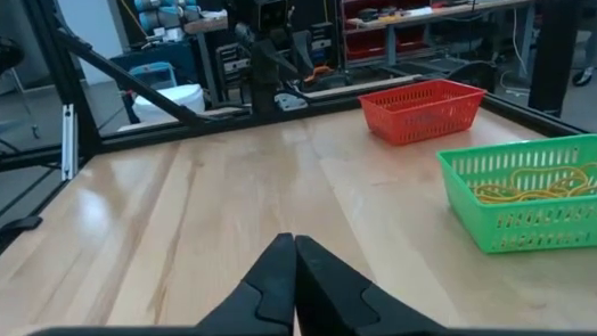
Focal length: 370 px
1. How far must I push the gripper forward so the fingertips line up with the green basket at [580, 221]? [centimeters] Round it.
~16cm
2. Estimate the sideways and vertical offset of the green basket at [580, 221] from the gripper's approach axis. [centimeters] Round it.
24cm to the right; 7cm down
